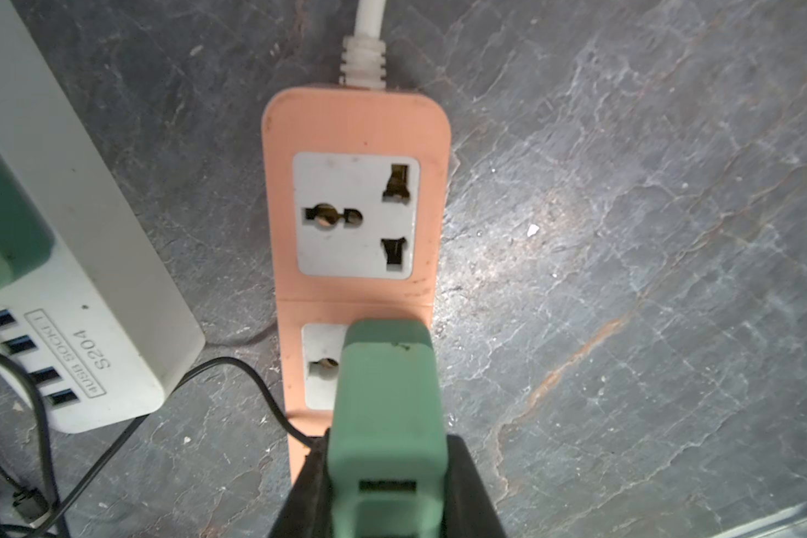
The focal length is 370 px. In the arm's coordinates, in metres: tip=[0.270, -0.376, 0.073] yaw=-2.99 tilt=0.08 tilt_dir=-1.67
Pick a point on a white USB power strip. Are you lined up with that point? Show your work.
White USB power strip: at (95, 304)
Where the gripper would land: (386, 468)
Error right in the picture ≈ -0.087 m
Error up in the picture ≈ 0.029 m
Picture right, in the arm's axes = (cos(yaw), sin(yaw)) = (cos(-2.99), sin(-2.99)) = (-0.989, -0.151)
Picture up, in the arm's axes = (-sin(yaw), cos(yaw)) = (0.151, -0.989)
Move = error right × picture right + error up × picture up = -0.087 × (-0.989, -0.151) + 0.029 × (0.151, -0.989) = (0.090, -0.016) m
Target = tip + move = (0.270, -0.376) + (0.090, -0.016) = (0.360, -0.392) m
Distance to move = √(0.090² + (-0.016)²) = 0.091 m
Lined up (within 0.02 m)? 0.091 ≥ 0.02, so no
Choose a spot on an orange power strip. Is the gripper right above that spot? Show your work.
Orange power strip: at (356, 122)
Where the gripper would land: (386, 468)
Error right in the picture ≈ -0.006 m
Error up in the picture ≈ 0.078 m
Picture right, in the arm's axes = (cos(yaw), sin(yaw)) = (cos(-2.99), sin(-2.99)) = (-0.989, -0.151)
Picture up, in the arm's axes = (-sin(yaw), cos(yaw)) = (0.151, -0.989)
Move = error right × picture right + error up × picture up = -0.006 × (-0.989, -0.151) + 0.078 × (0.151, -0.989) = (0.018, -0.076) m
Target = tip + move = (0.270, -0.376) + (0.018, -0.076) = (0.288, -0.452) m
Distance to move = √(0.018² + (-0.076)²) = 0.078 m
Lined up (within 0.02 m)? 0.078 ≥ 0.02, so no
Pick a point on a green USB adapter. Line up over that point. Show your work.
Green USB adapter: at (388, 396)
Where the gripper would land: (386, 468)
Error right in the picture ≈ 0.001 m
Error up in the picture ≈ 0.020 m
Picture right, in the arm's axes = (cos(yaw), sin(yaw)) = (cos(-2.99), sin(-2.99)) = (-0.989, -0.151)
Picture up, in the arm's axes = (-sin(yaw), cos(yaw)) = (0.151, -0.989)
Move = error right × picture right + error up × picture up = 0.001 × (-0.989, -0.151) + 0.020 × (0.151, -0.989) = (0.002, -0.020) m
Target = tip + move = (0.270, -0.376) + (0.002, -0.020) = (0.272, -0.396) m
Distance to move = √(0.002² + (-0.020)²) = 0.02010 m
Lined up before the move (within 0.02 m)? 0.02010 ≥ 0.02, so no
